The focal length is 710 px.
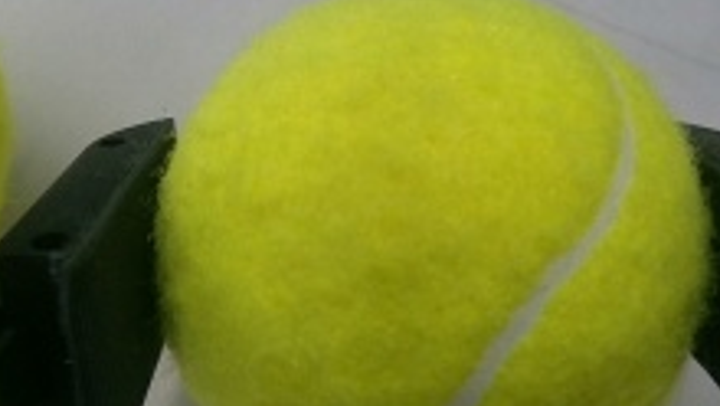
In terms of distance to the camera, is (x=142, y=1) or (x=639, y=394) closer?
(x=639, y=394)

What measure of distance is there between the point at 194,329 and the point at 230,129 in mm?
21

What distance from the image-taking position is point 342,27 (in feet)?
0.239

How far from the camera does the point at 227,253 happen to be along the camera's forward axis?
68 mm

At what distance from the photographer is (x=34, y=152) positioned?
135 mm

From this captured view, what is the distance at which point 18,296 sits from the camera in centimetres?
7.4

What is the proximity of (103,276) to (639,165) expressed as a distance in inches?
2.30

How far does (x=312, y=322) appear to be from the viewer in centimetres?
6.2

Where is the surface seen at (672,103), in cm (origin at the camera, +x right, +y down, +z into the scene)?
(6.5, -2.1, 14.7)

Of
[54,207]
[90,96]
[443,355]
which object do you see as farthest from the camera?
[90,96]

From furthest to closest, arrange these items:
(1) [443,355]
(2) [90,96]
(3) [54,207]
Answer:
(2) [90,96], (3) [54,207], (1) [443,355]

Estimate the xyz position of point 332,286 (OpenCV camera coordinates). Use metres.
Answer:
(-0.002, 0.007, 0.061)

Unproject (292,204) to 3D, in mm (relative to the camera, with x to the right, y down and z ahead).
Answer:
(-6, 0, 69)

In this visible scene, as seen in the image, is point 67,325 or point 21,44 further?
point 21,44

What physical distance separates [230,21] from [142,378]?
0.280 feet

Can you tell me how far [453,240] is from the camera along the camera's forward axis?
0.211 ft

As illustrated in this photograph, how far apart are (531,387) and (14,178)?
0.106m

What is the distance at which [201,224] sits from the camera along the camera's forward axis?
70 millimetres

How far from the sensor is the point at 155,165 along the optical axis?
0.096 m

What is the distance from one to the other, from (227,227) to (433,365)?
2.6 centimetres

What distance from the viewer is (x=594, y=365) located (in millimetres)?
66

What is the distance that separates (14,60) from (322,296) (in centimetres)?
11.1

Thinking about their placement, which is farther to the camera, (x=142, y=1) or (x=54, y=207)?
(x=142, y=1)
